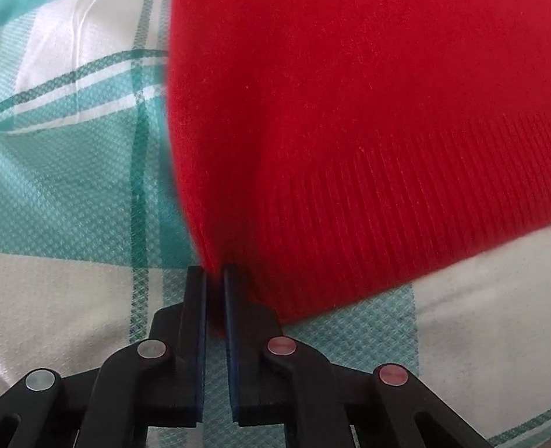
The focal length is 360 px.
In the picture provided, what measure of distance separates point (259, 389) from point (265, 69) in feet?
0.36

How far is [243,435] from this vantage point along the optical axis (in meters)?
0.09

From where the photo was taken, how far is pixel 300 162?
11.6cm

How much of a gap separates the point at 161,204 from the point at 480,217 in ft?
0.35

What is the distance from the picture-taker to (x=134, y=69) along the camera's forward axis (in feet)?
0.45

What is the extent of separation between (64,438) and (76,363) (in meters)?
0.04

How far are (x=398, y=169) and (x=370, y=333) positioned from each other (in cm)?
5.3

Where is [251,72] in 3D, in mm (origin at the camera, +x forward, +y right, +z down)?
(126, -8, -56)

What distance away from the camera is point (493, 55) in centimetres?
12.7

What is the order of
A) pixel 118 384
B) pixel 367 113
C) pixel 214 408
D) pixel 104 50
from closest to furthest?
pixel 118 384, pixel 214 408, pixel 367 113, pixel 104 50

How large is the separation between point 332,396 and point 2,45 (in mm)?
249

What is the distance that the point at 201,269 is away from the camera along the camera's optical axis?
4.12 inches

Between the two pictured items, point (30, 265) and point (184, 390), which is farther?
point (30, 265)

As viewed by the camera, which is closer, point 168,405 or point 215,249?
point 168,405

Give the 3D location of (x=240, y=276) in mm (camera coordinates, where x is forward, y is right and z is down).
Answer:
(104, -10, 15)

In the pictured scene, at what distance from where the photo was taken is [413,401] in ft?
0.21

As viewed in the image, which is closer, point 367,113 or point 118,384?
point 118,384

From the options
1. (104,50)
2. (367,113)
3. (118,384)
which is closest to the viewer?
(118,384)

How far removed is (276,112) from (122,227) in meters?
0.07

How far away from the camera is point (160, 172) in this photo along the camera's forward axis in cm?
11.6

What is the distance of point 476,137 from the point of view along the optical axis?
11.6 centimetres

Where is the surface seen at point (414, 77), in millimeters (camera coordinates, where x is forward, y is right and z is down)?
(124, 56, -54)

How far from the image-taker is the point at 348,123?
120 mm
